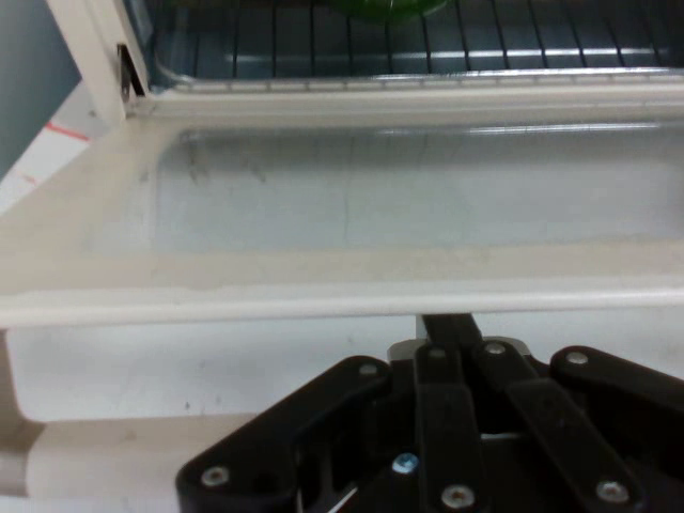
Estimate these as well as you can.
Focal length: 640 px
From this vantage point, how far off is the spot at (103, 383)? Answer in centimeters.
34.6 cm

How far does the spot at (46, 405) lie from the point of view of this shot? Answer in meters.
0.340 m

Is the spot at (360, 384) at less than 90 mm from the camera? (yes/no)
No

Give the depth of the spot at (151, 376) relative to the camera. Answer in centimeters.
34.7 cm

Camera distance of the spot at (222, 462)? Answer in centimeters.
11.3 cm

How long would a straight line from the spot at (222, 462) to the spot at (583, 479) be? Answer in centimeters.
5.9 cm

